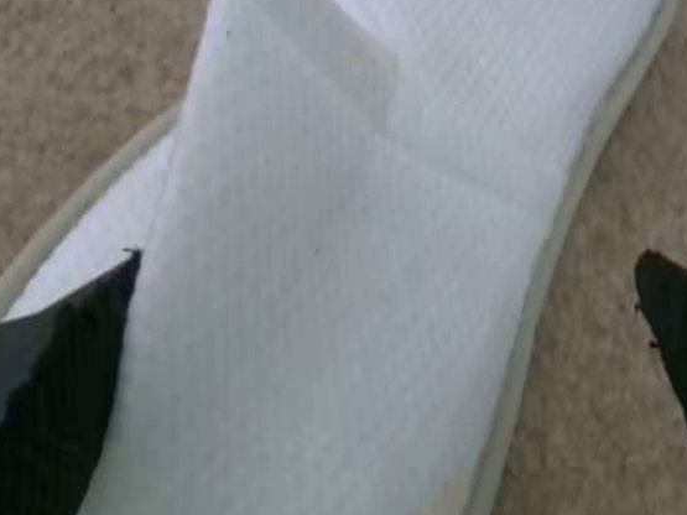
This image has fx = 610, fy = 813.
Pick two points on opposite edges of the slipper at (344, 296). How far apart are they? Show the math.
Real span ≈ 12.3 cm
Edge pixels: (72, 197), (527, 363)
Apparent span = √((527 - 72)² + (363 - 197)²) = 484 px
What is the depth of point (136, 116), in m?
0.174
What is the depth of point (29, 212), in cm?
15.7
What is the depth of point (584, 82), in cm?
19.0
